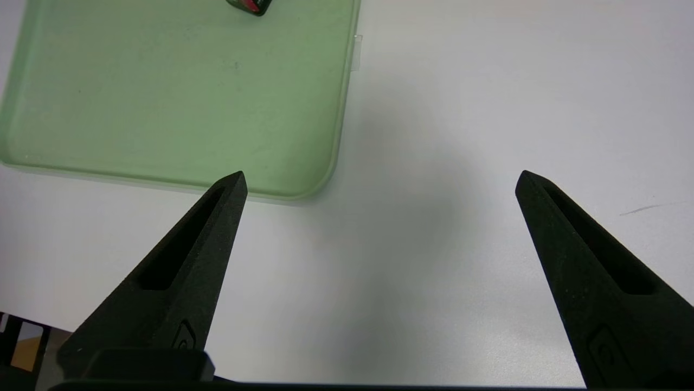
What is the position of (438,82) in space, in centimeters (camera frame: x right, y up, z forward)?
(6.5, 8.5, 26.0)

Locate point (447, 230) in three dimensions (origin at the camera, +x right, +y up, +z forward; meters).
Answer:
(0.067, -0.022, 0.243)

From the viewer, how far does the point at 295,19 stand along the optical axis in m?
0.30

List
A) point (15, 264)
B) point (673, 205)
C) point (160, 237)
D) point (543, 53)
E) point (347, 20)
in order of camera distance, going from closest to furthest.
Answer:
point (673, 205)
point (543, 53)
point (347, 20)
point (160, 237)
point (15, 264)

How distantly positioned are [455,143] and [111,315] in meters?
0.23

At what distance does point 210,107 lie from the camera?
12.18 inches

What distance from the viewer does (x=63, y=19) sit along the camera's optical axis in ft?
1.24

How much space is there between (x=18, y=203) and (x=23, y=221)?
0.070ft

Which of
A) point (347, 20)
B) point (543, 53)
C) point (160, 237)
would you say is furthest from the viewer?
point (160, 237)

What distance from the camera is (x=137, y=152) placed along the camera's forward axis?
325 millimetres

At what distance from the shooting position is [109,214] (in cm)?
32.7

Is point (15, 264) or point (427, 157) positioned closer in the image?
point (427, 157)

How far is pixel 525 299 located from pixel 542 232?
14.5 cm

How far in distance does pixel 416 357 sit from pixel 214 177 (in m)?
0.21

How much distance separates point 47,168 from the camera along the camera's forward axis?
0.35 metres

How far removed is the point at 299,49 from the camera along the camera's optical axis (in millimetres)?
293

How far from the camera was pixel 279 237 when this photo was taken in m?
0.28

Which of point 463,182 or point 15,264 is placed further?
point 15,264

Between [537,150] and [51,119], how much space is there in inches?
18.01

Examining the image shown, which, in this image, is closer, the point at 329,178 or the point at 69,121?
the point at 329,178

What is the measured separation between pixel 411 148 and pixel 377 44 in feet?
0.30

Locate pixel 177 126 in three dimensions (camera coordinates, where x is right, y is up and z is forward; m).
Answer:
(-0.156, 0.064, 0.317)

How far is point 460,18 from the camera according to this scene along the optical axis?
0.26 metres
